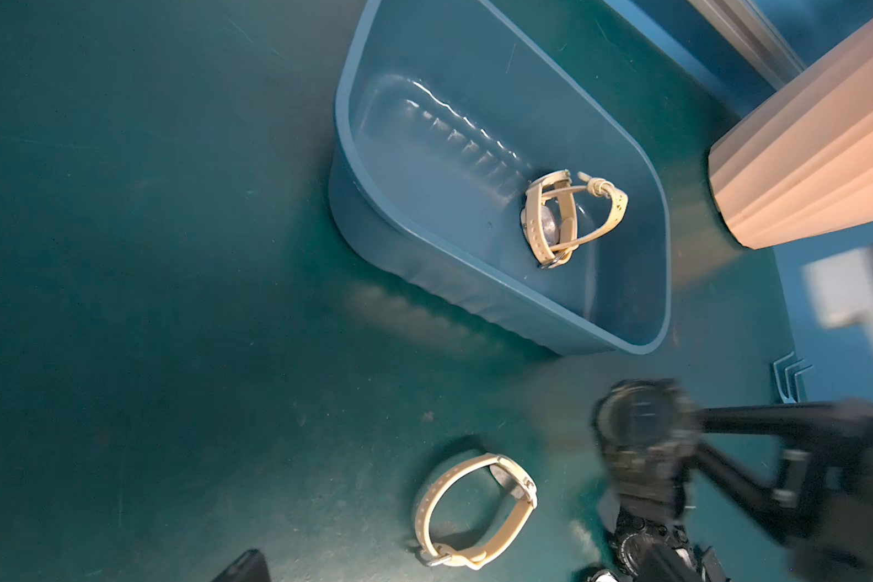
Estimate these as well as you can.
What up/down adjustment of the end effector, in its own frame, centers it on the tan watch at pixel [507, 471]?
Go 7.5 centimeters down.
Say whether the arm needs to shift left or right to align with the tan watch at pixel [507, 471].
Looks like right.
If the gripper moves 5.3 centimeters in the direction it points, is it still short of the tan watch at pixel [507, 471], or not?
yes
